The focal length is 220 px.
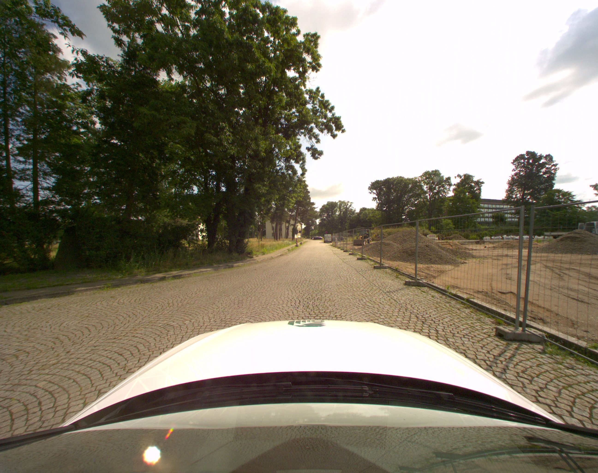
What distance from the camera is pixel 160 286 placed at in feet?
25.2

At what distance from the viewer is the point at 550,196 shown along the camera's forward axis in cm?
4935

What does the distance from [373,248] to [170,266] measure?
50.3ft

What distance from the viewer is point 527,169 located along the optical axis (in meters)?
59.6

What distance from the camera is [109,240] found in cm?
1159

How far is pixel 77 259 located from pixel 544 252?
34.0 meters

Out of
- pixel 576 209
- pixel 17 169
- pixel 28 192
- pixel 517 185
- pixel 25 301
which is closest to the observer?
pixel 25 301

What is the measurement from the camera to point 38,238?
10.7 m

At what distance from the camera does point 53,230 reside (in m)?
11.5

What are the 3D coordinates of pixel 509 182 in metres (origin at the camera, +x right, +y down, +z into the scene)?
(55.67, -13.98, 60.42)

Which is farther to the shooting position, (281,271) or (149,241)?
(149,241)

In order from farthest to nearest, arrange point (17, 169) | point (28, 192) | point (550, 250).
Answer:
point (550, 250), point (28, 192), point (17, 169)

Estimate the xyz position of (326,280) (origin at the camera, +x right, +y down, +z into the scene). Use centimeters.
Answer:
(78, 150, 746)

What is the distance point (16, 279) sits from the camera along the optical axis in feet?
28.6

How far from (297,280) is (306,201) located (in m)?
60.4

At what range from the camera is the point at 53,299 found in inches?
254

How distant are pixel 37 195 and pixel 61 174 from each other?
5.11ft

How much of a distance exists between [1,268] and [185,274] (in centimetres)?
924

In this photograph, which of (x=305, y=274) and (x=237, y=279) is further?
(x=305, y=274)

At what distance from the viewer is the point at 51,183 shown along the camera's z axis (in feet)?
38.5

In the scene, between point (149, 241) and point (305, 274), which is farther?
point (149, 241)

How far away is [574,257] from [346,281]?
18981 millimetres

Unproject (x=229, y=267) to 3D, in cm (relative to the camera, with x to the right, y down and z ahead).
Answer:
(-411, 180, 1253)
